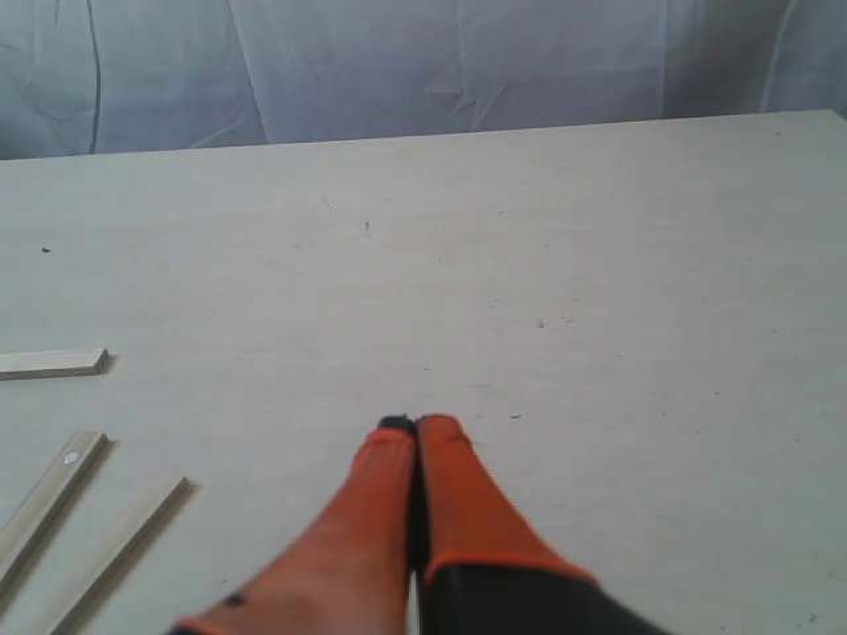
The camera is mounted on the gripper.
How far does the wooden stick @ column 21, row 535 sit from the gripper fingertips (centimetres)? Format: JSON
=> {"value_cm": 29}
